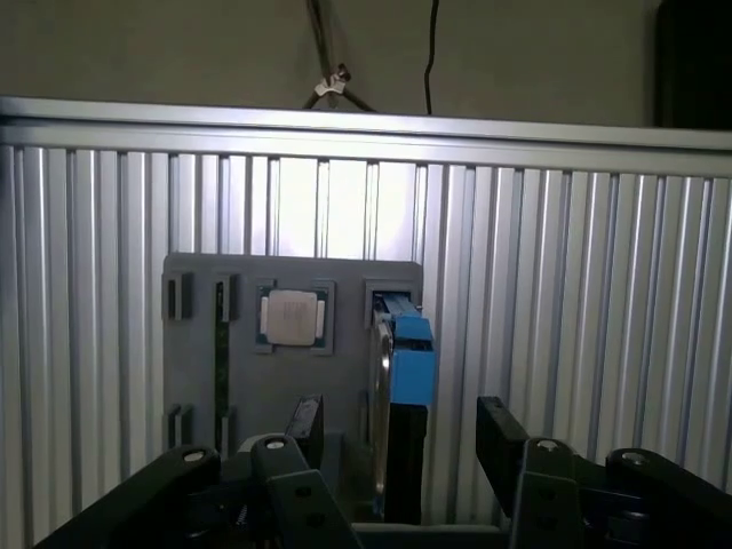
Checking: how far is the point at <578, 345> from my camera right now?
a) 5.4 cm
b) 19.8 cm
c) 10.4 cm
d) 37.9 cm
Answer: d) 37.9 cm
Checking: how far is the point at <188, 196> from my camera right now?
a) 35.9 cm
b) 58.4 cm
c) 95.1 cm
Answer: a) 35.9 cm
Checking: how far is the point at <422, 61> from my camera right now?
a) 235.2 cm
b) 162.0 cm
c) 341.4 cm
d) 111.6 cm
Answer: d) 111.6 cm
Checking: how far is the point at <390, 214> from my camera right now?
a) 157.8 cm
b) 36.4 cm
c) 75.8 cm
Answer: b) 36.4 cm
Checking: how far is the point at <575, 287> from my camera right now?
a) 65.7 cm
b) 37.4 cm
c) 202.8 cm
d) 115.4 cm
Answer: b) 37.4 cm
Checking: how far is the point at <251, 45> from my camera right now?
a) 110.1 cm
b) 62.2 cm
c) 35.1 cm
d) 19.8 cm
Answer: a) 110.1 cm
